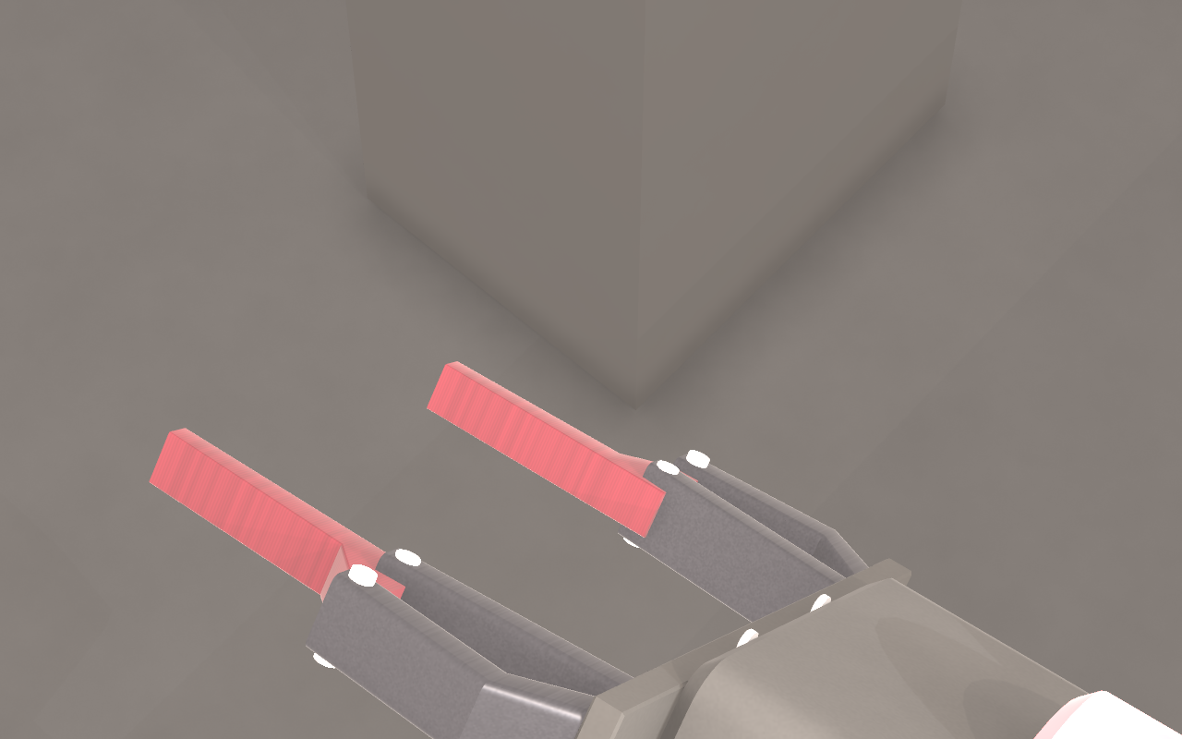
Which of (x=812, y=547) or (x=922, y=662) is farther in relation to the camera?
(x=812, y=547)

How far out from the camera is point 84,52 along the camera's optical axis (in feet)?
6.415

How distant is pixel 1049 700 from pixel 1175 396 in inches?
49.81

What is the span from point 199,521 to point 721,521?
3.879ft

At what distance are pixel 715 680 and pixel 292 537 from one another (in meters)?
0.076

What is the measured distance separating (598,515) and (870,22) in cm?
29.7

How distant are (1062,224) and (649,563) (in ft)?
1.019

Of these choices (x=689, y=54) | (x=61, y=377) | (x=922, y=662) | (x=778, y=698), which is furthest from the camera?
(x=61, y=377)

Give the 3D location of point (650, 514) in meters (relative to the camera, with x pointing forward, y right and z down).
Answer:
(0.662, 0.012, 0.028)

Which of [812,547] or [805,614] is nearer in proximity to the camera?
[805,614]

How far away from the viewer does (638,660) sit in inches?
69.86

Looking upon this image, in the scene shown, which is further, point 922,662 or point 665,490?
point 665,490

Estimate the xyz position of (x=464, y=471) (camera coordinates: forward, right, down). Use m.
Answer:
(1.827, -0.067, 0.055)

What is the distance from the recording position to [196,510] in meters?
0.585

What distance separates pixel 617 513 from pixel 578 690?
109 mm

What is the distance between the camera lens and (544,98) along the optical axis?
1.647 metres

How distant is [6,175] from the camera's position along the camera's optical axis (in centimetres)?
191.6

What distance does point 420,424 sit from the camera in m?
1.840

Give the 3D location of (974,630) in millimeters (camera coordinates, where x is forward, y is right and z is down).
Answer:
(624, 70, 48)

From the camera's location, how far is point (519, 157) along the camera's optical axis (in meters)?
1.717

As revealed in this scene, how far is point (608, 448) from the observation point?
0.671 metres

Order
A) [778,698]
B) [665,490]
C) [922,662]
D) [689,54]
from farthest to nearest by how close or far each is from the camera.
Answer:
[689,54]
[665,490]
[922,662]
[778,698]

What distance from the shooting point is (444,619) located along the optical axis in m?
0.565
